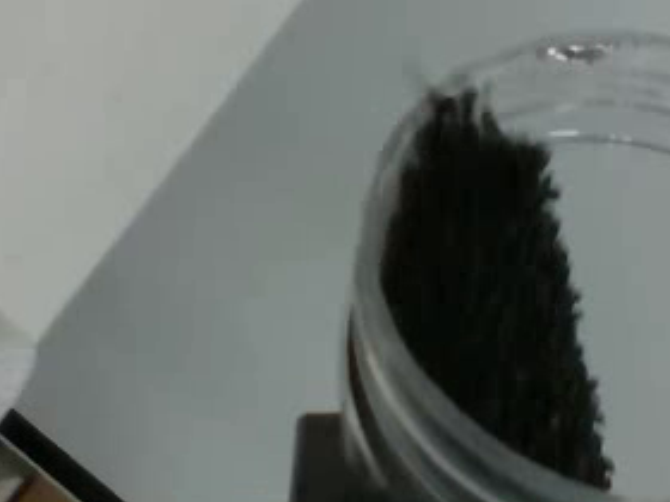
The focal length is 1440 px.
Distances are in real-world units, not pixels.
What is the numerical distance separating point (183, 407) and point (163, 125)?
443mm

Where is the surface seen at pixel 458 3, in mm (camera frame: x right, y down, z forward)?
(84, -170, 998)

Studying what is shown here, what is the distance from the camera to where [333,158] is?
1.067m

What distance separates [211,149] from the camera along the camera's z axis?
109.4 cm

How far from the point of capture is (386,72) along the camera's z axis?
1.034m

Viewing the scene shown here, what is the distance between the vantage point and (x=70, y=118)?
65.5 cm

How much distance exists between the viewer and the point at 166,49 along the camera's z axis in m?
0.694

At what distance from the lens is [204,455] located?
1.163 metres

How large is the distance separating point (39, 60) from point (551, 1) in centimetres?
47.6

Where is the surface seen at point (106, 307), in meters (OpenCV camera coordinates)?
(-0.183, 0.045, 1.158)

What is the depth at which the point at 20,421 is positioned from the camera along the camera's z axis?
969 millimetres

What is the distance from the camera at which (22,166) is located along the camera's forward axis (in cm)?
64.5

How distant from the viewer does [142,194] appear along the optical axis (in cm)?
80.1

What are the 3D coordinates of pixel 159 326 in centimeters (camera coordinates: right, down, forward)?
(-14.0, 6.0, 114.9)

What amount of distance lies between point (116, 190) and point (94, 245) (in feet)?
0.148
